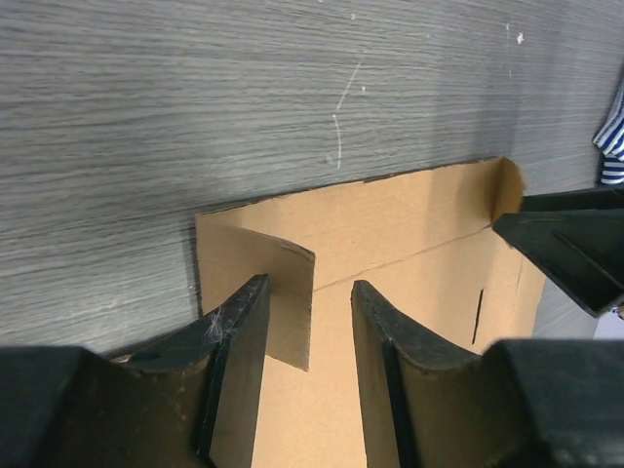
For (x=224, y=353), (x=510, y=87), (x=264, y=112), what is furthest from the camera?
(x=510, y=87)

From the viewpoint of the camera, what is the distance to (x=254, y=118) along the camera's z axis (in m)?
0.173

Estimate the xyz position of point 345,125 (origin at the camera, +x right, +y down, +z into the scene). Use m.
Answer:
(0.018, -0.059, 0.204)

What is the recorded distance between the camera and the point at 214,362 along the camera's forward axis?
0.234 feet

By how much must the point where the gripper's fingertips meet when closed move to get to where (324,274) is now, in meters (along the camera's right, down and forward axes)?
(0.009, 0.006, 0.075)

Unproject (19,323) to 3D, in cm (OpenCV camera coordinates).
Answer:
(-11.1, 3.3, 14.2)

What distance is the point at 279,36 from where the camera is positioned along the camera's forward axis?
16.8cm

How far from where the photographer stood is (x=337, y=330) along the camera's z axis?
0.246 metres

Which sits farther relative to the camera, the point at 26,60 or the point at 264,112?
the point at 264,112

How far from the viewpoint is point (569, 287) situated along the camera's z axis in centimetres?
23.4

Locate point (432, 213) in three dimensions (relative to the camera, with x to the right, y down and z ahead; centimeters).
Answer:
(8.4, -1.6, 26.8)

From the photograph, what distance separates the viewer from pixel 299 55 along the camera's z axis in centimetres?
17.7

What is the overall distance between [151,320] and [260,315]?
75 mm

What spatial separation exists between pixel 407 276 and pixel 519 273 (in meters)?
0.176

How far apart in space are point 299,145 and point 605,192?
0.699ft

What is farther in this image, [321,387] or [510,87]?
[510,87]

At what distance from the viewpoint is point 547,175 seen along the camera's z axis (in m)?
0.356

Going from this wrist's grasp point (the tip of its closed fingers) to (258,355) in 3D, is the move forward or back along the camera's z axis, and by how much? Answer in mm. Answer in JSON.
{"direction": "back", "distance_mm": 30}

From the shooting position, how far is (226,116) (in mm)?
165

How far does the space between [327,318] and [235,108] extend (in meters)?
0.135

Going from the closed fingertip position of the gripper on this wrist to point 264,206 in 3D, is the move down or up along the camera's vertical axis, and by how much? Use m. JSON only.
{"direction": "up", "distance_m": 0.031}

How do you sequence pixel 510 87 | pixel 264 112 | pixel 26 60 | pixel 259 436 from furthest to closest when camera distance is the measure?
pixel 510 87
pixel 259 436
pixel 264 112
pixel 26 60

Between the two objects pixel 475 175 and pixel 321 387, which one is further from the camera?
pixel 475 175

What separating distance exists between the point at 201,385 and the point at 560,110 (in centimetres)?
38.6

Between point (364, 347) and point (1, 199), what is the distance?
0.130 m

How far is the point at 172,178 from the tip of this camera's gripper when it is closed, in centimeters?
7.1

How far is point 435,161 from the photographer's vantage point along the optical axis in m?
0.255
